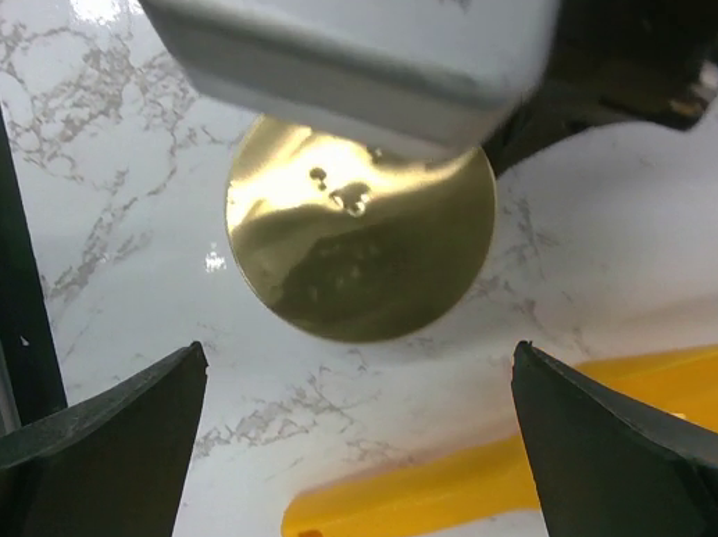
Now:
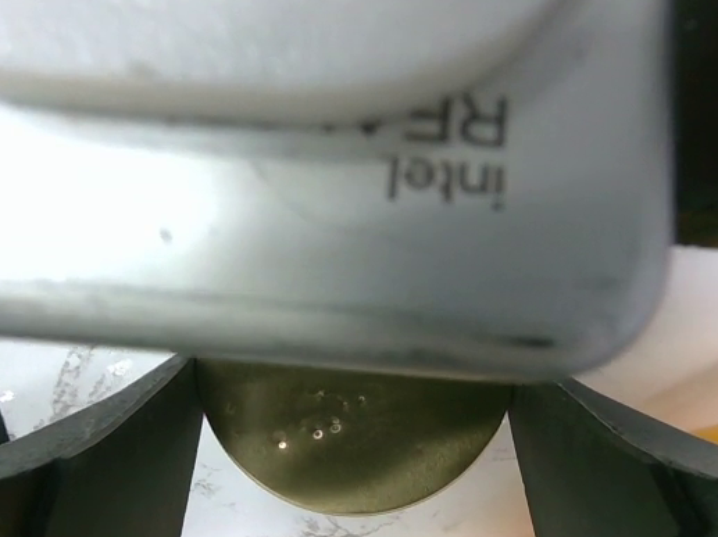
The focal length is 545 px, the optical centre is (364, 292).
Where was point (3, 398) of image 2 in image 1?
[37, 244]
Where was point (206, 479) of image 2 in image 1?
[213, 340]
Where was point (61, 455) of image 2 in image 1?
on the gripper
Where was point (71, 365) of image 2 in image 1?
[104, 221]
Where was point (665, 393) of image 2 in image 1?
[620, 326]
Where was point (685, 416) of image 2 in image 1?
[632, 348]
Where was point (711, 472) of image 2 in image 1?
on the gripper
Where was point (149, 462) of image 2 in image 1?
on the gripper
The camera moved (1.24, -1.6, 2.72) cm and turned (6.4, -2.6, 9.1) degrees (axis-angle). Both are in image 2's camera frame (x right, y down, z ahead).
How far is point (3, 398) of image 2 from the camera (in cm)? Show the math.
In image 1: (37, 244)
Lens distortion: small
Without the rotation = (37, 244) rotated by (-6.4, 2.6, -9.1) degrees = (71, 354)
Disparity in x = 71 - 3 = 68 px
Pixels from centre = 71 - 364 = -293 px
Depth = (focal length × move right - pixels from centre × move ahead) / disparity = (545 × 1.24 - (-293) × 2.72) / 68 = (675.8 - (-796.96)) / 68 = 1472.76 / 68 = 21.7 cm
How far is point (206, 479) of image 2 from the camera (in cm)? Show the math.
In image 1: (213, 340)
Lens distortion: small
Without the rotation = (213, 340) rotated by (-6.4, 2.6, -9.1) degrees = (251, 423)
Disparity in y = 423 - 479 = -56 px
Pixels from centre = 423 - 292 = 131 px
Depth = (focal length × move down - pixels from centre × move ahead) / disparity = (545 × (-1.6) - 131 × 2.72) / (-56) = (-872 - 356.32) / (-56) = -1228.32 / (-56) = 21.9 cm
